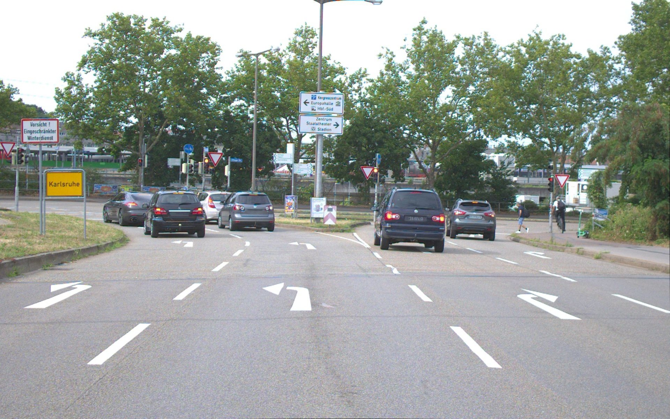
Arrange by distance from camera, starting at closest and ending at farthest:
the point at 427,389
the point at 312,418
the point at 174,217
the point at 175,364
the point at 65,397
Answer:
the point at 312,418 < the point at 65,397 < the point at 427,389 < the point at 175,364 < the point at 174,217

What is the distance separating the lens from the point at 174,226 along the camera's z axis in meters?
39.3

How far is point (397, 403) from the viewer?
840 cm

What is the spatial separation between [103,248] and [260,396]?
19.1 meters

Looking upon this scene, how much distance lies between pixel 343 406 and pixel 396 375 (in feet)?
4.62

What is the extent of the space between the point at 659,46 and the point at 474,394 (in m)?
73.3

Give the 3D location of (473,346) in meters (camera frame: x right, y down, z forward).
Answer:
(1.35, 1.34, 11.48)

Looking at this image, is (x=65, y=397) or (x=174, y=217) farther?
(x=174, y=217)

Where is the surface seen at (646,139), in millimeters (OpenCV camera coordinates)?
(10626, -2208, 40496)

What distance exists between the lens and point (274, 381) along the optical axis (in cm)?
916

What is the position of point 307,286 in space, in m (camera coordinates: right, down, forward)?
(-0.38, 1.23, 18.19)

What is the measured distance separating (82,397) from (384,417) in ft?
7.14

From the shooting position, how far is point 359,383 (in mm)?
9208

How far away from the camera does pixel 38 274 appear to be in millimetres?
20008

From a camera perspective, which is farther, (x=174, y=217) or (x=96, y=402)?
(x=174, y=217)

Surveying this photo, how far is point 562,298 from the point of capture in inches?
697

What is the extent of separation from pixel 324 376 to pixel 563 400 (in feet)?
6.32

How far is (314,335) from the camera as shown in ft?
39.4

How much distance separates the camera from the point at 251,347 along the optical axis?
1108 centimetres

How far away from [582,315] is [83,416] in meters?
8.85

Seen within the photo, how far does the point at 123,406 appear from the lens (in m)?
8.18

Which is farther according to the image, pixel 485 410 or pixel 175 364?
pixel 175 364

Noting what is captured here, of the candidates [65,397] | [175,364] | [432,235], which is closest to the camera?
[65,397]
